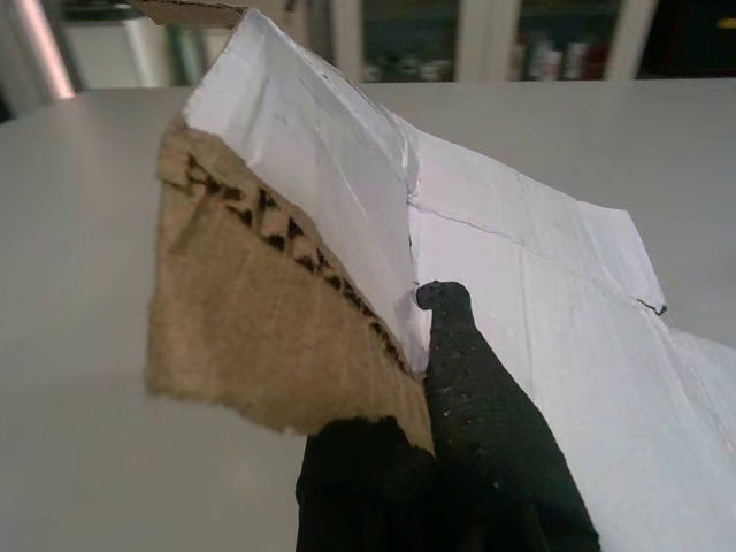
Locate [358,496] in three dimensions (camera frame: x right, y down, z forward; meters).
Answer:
(-0.002, 0.025, 0.053)

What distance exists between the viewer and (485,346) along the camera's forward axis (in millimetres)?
73

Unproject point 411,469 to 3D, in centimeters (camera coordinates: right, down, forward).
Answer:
(0.4, 2.3, 5.6)

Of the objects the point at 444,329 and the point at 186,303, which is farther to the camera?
the point at 444,329

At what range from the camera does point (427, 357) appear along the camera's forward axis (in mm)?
70

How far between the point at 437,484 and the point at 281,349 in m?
0.03

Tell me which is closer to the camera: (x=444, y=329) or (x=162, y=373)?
(x=162, y=373)

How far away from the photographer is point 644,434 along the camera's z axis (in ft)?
0.37

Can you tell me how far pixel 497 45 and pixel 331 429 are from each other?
3.790 feet

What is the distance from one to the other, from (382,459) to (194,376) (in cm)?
2.5

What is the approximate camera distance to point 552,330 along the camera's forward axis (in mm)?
134

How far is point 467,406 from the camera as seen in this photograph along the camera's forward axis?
0.06m

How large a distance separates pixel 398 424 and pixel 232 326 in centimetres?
2.5

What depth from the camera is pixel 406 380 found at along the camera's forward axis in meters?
0.06

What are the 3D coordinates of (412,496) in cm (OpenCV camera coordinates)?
(0.4, 2.6, 5.5)

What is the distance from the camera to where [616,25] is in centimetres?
104.3

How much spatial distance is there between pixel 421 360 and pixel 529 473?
0.069 feet

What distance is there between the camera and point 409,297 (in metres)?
0.09

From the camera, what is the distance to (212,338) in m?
0.05

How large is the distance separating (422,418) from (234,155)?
0.04 meters

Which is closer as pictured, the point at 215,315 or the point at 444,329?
the point at 215,315
